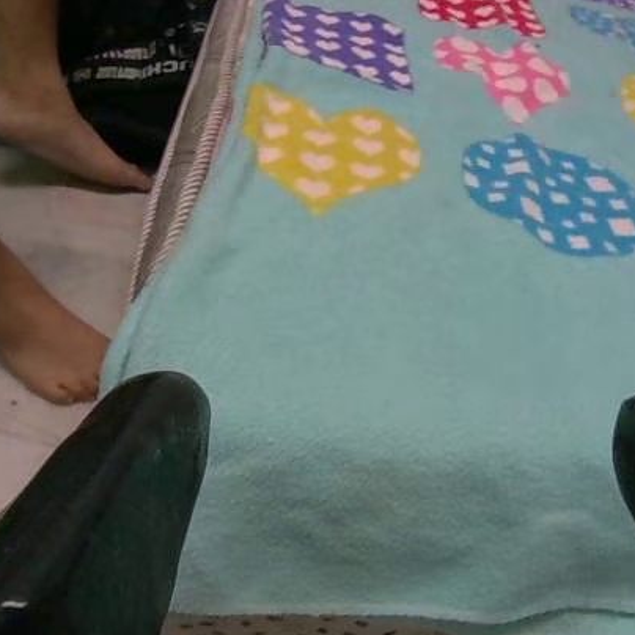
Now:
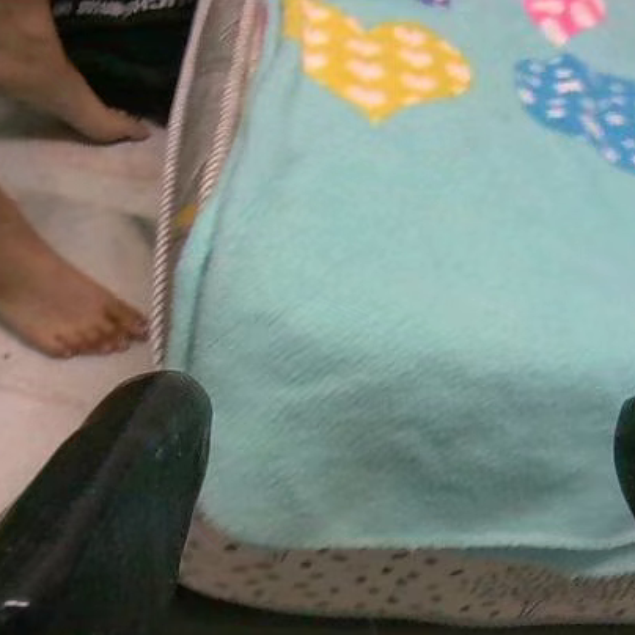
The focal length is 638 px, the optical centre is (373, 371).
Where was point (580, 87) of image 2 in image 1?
[528, 167]
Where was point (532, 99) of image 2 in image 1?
[477, 183]
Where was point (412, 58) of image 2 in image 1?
[365, 147]
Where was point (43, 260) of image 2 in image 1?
[50, 312]
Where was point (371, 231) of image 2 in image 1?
[289, 323]
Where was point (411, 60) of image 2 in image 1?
[363, 148]
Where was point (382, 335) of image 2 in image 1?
[283, 425]
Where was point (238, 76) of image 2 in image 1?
[198, 171]
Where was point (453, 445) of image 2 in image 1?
[350, 524]
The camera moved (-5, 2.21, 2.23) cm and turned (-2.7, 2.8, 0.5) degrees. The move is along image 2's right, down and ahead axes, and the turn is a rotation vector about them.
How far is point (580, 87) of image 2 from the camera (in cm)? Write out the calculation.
In image 1: (528, 167)
Lens distortion: small
Without the rotation = (528, 167) rotated by (2.7, -2.8, -0.5) degrees = (496, 134)
Parallax in x = 496 − 580 = -84 px
Pixels from centre = 496 − 373 = 123 px
Depth = (focal length × move right − pixels from centre × move ahead) / parallax = (638 × (-5) − 123 × 2.23) / (-84) = (-3190 − 274.29) / (-84) = -3464.29 / (-84) = 41.2 cm
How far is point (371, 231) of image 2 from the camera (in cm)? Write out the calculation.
In image 1: (289, 323)
Lens distortion: small
Without the rotation = (289, 323) rotated by (2.7, -2.8, -0.5) degrees = (256, 293)
Parallax in x = 256 − 371 = -115 px
Pixels from centre = 256 − 373 = -117 px
Depth = (focal length × move right − pixels from centre × move ahead) / parallax = (638 × (-5) − (-117) × 2.23) / (-115) = (-3190 − (-260.91)) / (-115) = -2929.09 / (-115) = 25.5 cm
